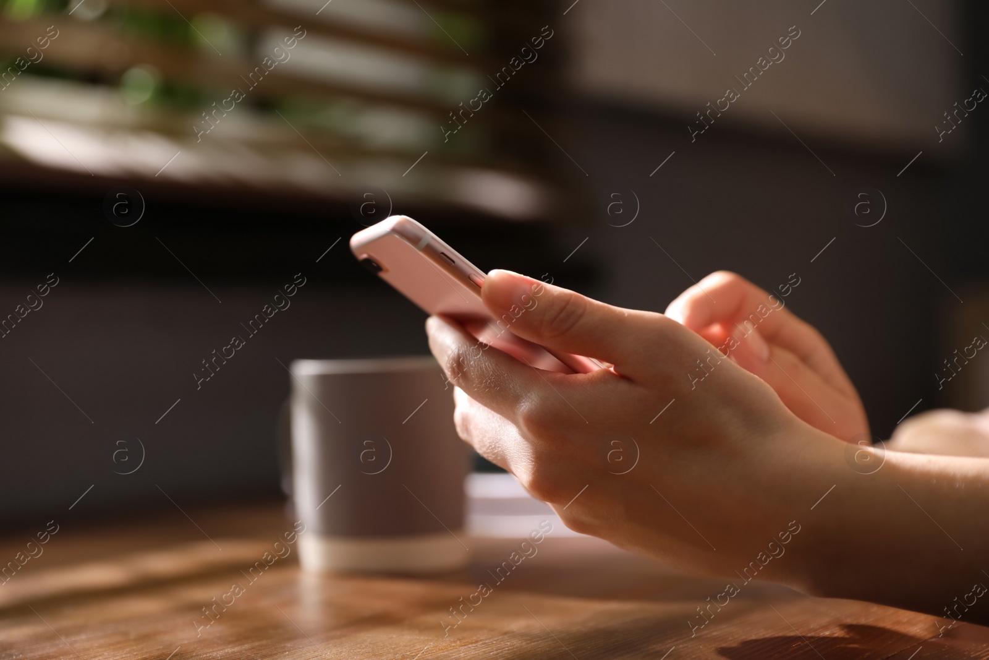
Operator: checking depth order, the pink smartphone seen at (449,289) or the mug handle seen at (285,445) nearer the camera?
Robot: the pink smartphone
